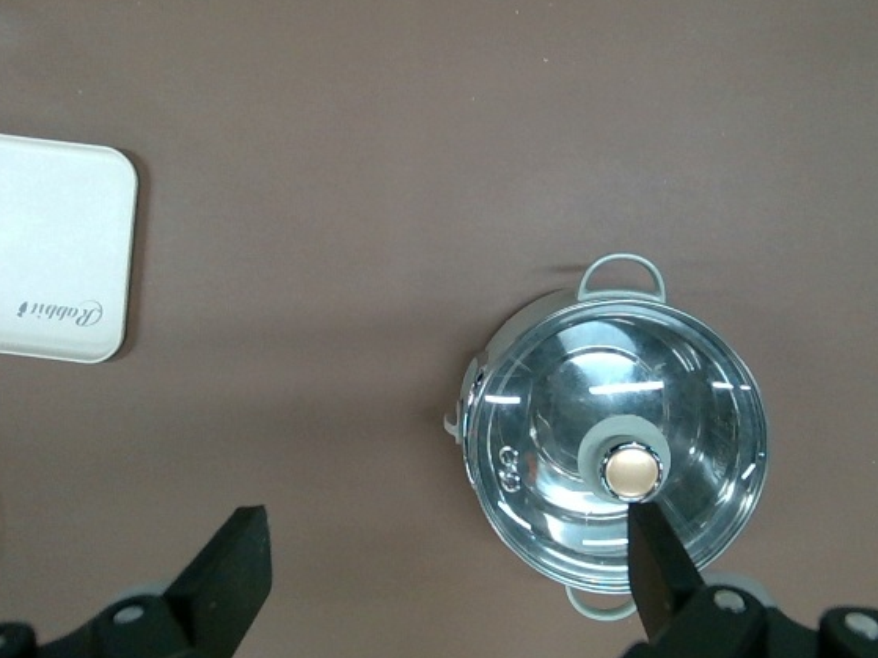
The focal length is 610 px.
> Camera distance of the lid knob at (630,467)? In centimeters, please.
around 43.0 cm
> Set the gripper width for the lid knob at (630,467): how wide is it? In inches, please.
around 1.6 in
